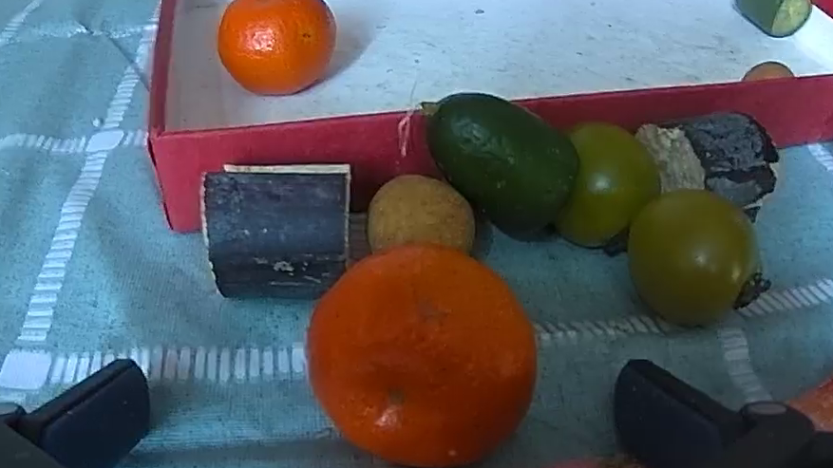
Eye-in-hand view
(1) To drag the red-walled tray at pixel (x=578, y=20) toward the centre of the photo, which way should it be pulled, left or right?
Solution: Left
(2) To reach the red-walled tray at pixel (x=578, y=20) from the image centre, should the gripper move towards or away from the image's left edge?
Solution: Away from
